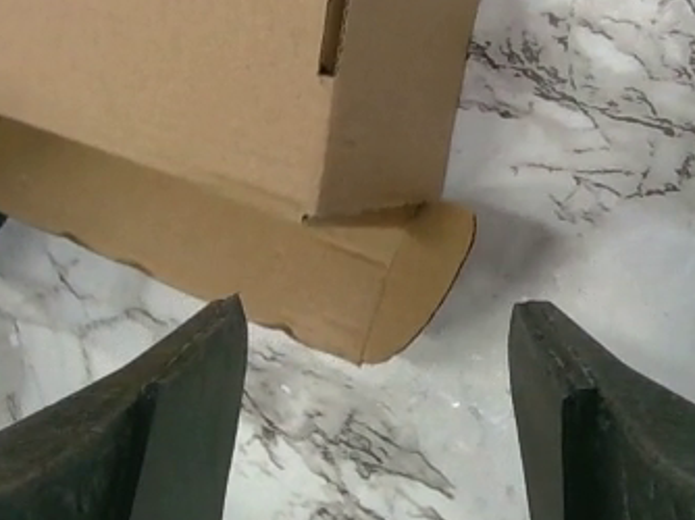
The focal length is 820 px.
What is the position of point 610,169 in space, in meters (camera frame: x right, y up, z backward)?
(0.064, 0.022, -0.193)

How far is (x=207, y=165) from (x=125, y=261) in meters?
0.084

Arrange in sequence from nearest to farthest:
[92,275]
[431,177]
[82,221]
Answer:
[431,177] → [82,221] → [92,275]

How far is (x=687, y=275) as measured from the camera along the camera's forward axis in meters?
0.186

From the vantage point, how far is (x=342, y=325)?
217 millimetres

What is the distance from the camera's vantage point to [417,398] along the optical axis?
0.236 m

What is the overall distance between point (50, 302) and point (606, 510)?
28.1 cm

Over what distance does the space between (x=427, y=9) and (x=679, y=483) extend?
0.145 metres

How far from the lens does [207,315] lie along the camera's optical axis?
0.452 ft

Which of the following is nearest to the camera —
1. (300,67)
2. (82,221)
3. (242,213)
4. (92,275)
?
(300,67)

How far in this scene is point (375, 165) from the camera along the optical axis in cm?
18.9

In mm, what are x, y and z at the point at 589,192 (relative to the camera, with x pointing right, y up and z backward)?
(60, 17, -197)

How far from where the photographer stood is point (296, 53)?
0.565 ft

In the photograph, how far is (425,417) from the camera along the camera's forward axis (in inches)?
9.26

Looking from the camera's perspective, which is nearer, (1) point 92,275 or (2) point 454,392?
(2) point 454,392

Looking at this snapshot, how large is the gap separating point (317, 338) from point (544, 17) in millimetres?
101

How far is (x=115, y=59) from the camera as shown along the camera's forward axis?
0.204m

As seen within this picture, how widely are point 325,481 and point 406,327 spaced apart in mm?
84

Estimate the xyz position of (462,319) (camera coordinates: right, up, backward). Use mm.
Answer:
(32, -16, -223)

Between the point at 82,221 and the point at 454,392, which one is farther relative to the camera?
the point at 82,221

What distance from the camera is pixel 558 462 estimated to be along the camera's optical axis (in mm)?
107

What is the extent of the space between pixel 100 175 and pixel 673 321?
0.611 ft

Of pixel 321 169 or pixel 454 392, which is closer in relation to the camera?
pixel 321 169
